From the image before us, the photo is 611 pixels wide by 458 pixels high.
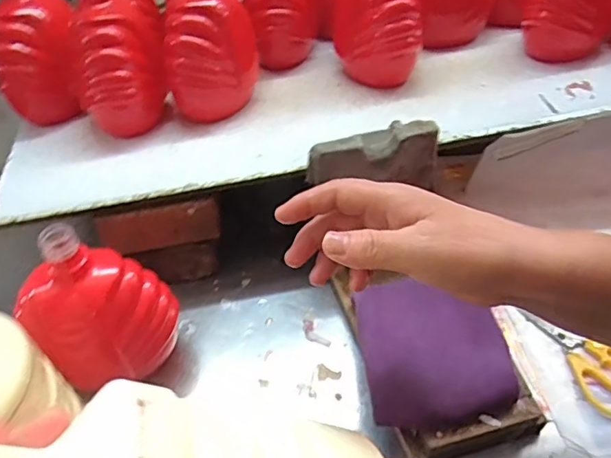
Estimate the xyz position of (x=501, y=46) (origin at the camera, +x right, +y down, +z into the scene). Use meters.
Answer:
(0.266, -0.249, 0.712)

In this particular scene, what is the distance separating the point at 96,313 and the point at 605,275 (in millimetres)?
368

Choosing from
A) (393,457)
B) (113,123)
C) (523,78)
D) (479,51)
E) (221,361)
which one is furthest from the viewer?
(479,51)

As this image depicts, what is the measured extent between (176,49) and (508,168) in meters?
0.38

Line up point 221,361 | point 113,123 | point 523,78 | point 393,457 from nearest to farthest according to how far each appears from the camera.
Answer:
1. point 393,457
2. point 221,361
3. point 113,123
4. point 523,78

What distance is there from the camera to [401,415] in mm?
408

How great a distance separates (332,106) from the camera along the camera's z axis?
1.931 ft

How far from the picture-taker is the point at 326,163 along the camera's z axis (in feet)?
1.55

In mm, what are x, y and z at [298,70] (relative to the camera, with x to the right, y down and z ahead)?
(-9, -204, 665)

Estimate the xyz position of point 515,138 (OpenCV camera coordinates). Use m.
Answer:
(0.218, -0.095, 0.546)

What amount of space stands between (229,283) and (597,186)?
17.35 inches

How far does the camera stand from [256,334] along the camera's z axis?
0.52 meters

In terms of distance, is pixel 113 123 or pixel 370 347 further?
pixel 113 123

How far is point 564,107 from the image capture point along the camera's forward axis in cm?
55.0

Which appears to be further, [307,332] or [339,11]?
[339,11]

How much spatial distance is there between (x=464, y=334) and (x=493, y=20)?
521mm

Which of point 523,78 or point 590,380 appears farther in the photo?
point 523,78

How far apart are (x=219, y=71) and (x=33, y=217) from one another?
0.23m

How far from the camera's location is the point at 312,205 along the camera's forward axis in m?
0.33

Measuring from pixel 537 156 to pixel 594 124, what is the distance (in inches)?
2.51

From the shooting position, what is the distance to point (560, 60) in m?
0.64

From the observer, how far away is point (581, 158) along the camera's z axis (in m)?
0.59

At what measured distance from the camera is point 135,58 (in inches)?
19.98
